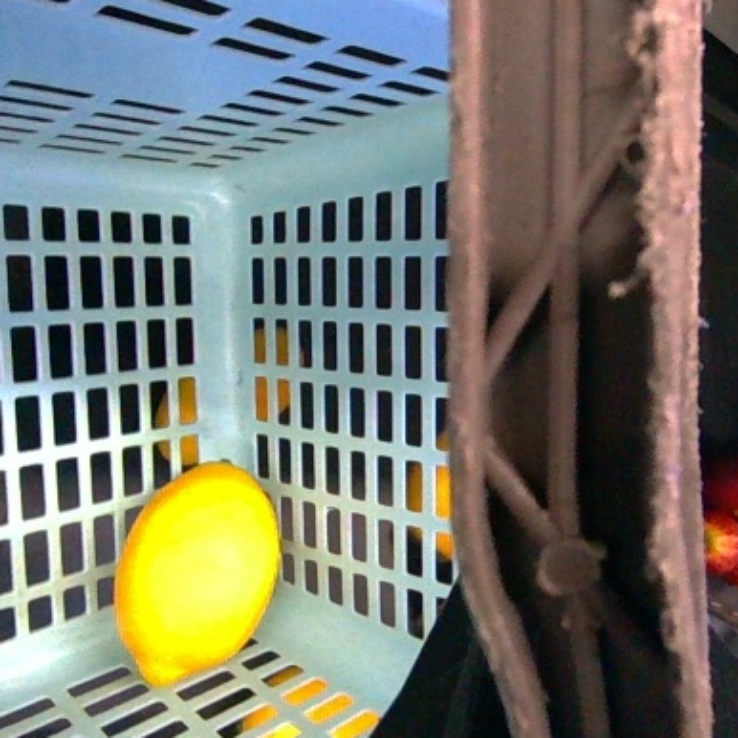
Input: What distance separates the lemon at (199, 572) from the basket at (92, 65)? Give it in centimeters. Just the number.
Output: 19.3
